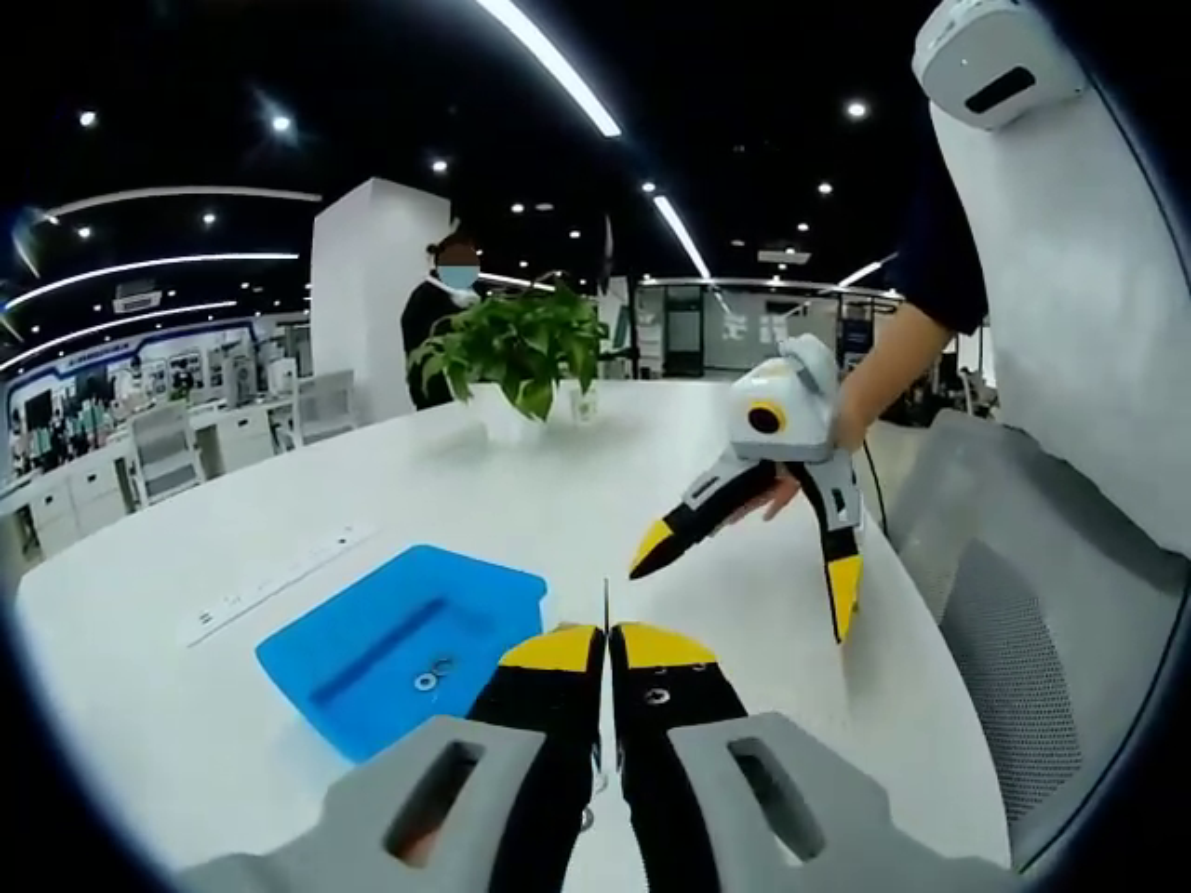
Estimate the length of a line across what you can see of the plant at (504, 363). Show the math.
True size ≈ 30.8 cm
Edges: (452, 390), (596, 318)
Size in pixels = √((596 - 452)² + (390 - 318)²) = 161 px
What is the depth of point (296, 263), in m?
3.501
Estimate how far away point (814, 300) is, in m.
5.045
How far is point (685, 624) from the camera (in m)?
0.267
